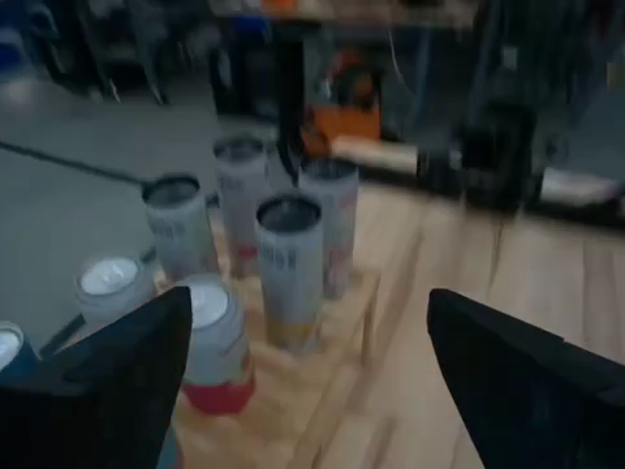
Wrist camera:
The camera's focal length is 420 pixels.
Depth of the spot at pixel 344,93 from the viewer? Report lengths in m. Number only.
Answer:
2.42
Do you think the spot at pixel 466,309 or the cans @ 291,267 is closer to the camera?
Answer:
spot at pixel 466,309
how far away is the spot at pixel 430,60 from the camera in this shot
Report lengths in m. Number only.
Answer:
3.05
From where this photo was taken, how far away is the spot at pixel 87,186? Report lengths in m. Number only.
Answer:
2.64
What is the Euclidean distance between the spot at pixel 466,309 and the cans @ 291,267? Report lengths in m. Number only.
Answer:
0.25
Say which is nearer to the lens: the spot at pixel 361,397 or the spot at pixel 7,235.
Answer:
spot at pixel 361,397
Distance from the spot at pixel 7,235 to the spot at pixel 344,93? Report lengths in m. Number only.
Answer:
2.08
